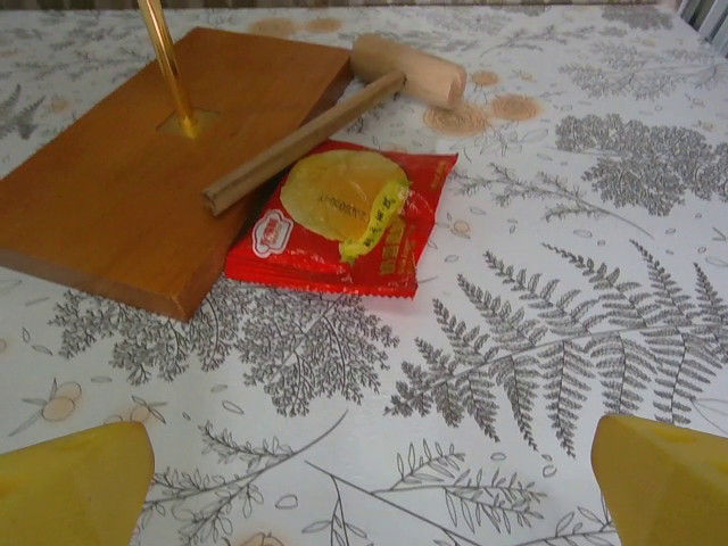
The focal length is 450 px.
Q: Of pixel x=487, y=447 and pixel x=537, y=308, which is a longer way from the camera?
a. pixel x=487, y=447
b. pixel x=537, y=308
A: b
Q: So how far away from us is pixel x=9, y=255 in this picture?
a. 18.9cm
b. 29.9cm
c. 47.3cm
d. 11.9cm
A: a
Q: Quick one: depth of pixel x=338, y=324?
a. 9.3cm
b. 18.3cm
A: b
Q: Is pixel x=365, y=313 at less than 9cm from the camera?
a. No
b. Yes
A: a
